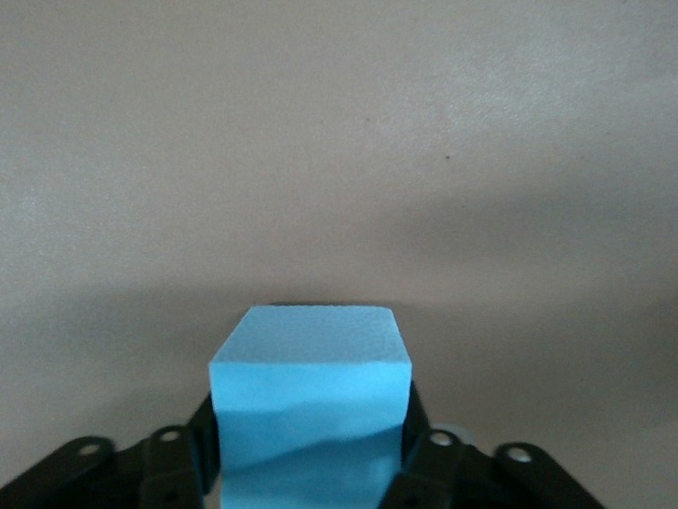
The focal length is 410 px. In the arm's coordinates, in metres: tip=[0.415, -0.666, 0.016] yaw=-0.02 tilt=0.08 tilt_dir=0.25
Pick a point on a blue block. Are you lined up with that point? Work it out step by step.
Blue block: pixel (307, 366)
Spot straight below the gripper: (316, 414)
Error right in the picture ~ -0.003 m
Error up in the picture ~ 0.034 m
Picture right, in the arm's axes = (cos(yaw), sin(yaw)) = (cos(-0.02), sin(-0.02)) = (1.000, -0.020)
Picture up, in the arm's axes = (-sin(yaw), cos(yaw)) = (0.020, 1.000)
Move = error right * picture right + error up * picture up = -0.003 * (1.000, -0.020) + 0.034 * (0.020, 1.000) = (-0.002, 0.034) m
Goal = tip + move = (0.415, -0.666) + (-0.002, 0.034) = (0.413, -0.632) m
Distance to move = sqrt((-0.002)**2 + 0.034**2) = 0.034 m
Lined up (within 0.02 m)? 0.034 >= 0.02, so no
